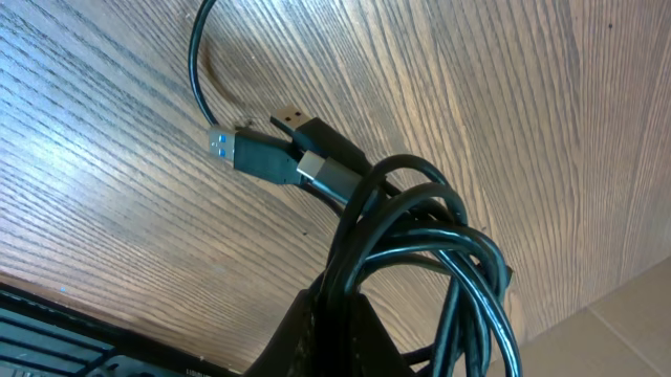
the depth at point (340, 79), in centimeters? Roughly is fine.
24
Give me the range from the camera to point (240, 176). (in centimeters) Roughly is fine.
26
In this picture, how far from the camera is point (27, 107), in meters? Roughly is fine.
0.19
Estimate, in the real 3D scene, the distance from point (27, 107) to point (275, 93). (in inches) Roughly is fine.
6
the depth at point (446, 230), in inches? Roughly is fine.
4
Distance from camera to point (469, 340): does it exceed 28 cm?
No
